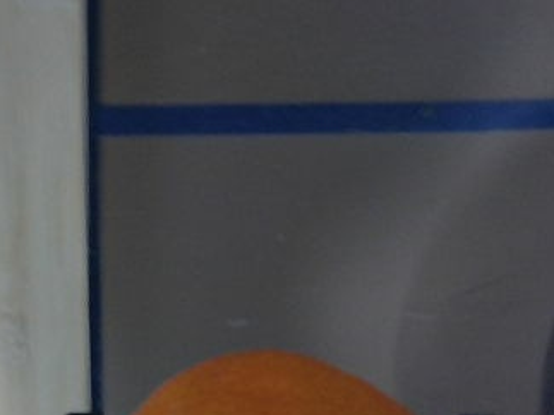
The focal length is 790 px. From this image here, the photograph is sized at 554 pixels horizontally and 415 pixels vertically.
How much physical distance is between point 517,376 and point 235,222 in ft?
0.383

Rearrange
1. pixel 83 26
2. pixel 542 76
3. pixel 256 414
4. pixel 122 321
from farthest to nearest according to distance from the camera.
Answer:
pixel 122 321
pixel 542 76
pixel 83 26
pixel 256 414

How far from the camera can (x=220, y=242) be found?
0.250 metres

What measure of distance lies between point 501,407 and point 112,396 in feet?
0.451

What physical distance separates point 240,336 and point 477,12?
0.127 m

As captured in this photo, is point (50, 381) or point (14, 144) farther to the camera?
point (50, 381)

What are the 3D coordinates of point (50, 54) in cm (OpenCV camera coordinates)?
(-6.3, -4.3, 21.5)

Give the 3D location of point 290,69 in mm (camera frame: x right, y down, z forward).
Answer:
(4, -40, 227)

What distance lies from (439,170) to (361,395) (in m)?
0.124

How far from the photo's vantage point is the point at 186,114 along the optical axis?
0.752 feet

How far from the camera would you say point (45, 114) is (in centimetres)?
22.2

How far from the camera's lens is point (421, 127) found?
241 mm

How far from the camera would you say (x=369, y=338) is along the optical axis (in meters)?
0.273

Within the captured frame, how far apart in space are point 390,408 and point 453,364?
0.496 feet

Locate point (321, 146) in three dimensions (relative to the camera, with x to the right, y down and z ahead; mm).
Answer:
(13, -18, 239)

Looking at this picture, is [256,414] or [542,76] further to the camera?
[542,76]

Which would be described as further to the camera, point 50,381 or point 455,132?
point 50,381

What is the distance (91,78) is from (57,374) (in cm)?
10.4

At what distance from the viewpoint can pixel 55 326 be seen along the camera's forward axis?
254mm

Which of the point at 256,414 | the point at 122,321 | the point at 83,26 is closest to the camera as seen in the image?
the point at 256,414

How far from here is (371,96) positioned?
234 millimetres

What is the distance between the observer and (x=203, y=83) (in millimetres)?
226

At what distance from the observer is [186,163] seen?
23.7cm
